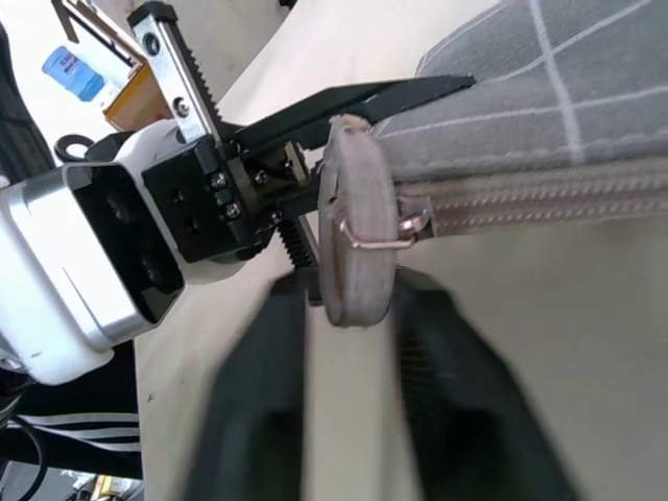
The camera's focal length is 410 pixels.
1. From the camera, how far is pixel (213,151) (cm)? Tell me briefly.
Maybe 12.1 centimetres.
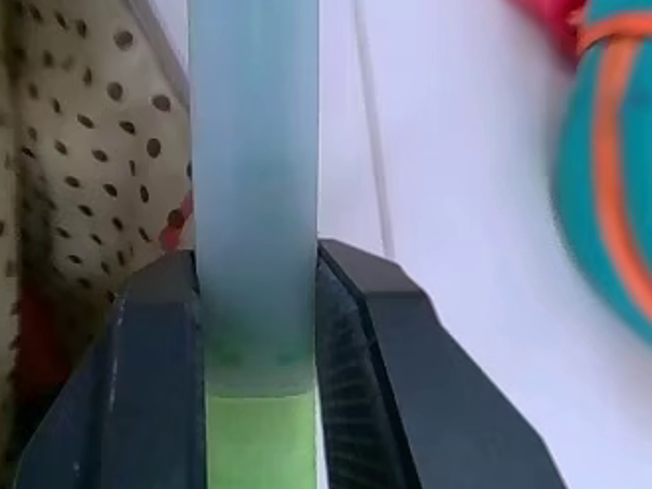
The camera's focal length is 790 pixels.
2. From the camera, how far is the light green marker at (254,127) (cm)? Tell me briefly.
Maybe 9.1 centimetres.
